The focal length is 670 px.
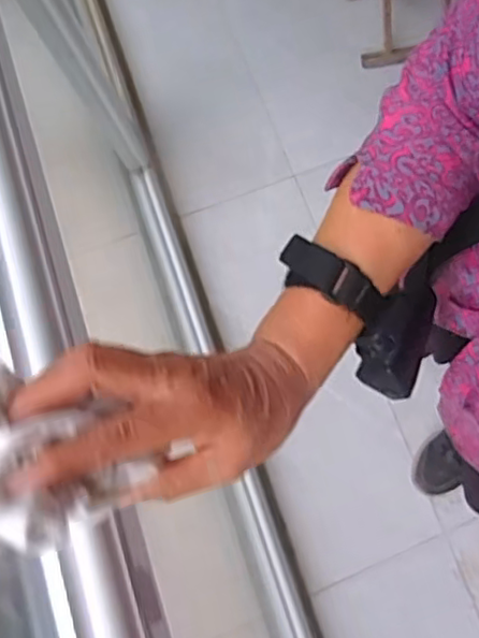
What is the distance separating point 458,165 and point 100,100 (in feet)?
4.11

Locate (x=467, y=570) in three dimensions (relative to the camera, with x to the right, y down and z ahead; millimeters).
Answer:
(452, 483, 1384)

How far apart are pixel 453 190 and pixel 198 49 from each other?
1.39m

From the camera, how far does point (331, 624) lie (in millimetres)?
1424

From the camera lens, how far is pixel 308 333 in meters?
0.40

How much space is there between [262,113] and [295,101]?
9.3 centimetres

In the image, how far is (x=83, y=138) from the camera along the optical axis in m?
1.49

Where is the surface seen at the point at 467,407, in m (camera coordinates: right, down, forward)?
(0.166, 0.063, 0.491)

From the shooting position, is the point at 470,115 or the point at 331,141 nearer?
the point at 470,115

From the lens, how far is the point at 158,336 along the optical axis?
1432 millimetres

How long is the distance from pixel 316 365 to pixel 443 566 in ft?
3.75

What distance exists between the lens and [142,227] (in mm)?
1538

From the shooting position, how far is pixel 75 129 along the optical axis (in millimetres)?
1476

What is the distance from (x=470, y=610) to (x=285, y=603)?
35.8 centimetres

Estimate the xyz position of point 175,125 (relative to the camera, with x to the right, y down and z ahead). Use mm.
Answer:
(-155, -468, 1590)

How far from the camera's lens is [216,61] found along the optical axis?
1.63 m

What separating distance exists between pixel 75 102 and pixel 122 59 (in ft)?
0.64

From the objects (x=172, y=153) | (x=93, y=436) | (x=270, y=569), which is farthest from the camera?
(x=172, y=153)

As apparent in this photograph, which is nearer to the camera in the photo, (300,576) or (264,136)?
(300,576)

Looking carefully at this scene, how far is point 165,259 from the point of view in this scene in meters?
1.51

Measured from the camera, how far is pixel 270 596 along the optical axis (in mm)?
1419

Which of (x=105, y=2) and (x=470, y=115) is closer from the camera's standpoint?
(x=470, y=115)

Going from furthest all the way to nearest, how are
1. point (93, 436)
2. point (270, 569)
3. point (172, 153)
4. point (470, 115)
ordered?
point (172, 153), point (270, 569), point (470, 115), point (93, 436)
